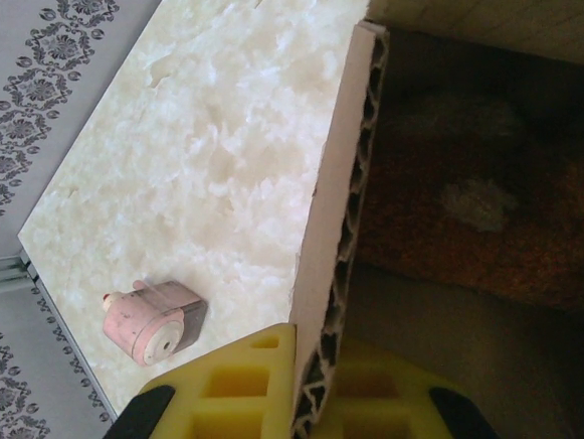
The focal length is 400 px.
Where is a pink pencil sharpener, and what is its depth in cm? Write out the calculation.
Pixel: (154, 320)
Opposite edges: (110, 338), (199, 297)
Span in the image = √((199 − 110)² + (338 − 297)²) = 98 px
Real span ≈ 9.6 cm
Distance from the camera = focal length × real span ÷ span in the image = 400 × 9.6 ÷ 98 = 39.2 cm
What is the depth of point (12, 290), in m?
0.632
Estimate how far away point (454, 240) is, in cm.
18.3
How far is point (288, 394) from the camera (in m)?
0.062
